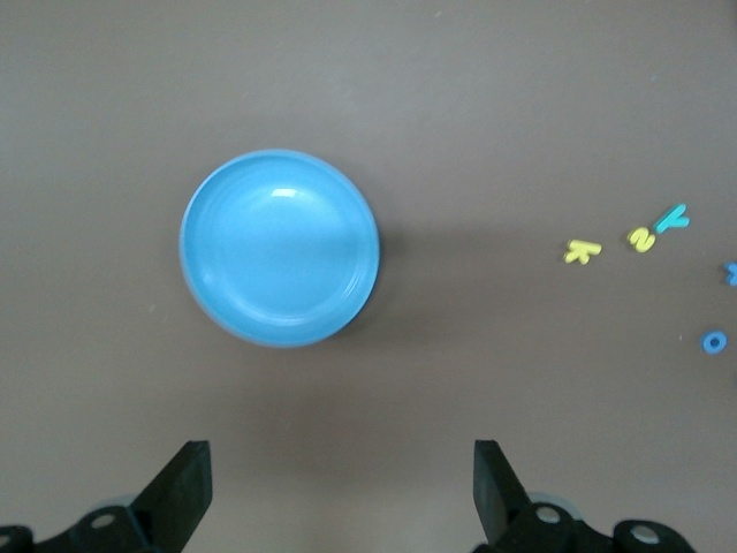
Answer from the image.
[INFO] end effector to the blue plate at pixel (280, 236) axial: 30 centimetres
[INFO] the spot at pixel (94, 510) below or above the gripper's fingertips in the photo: Below
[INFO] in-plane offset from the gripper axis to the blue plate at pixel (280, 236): Left 8 centimetres, up 8 centimetres
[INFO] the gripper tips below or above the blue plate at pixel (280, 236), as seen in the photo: Below
